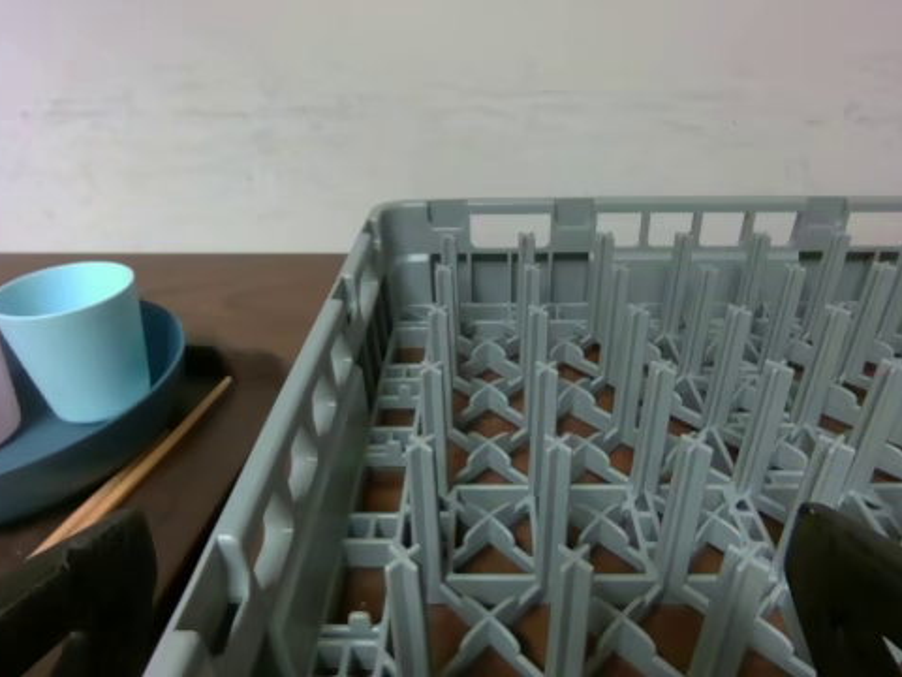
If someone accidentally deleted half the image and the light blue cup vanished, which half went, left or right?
left
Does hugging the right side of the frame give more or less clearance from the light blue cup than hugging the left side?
more
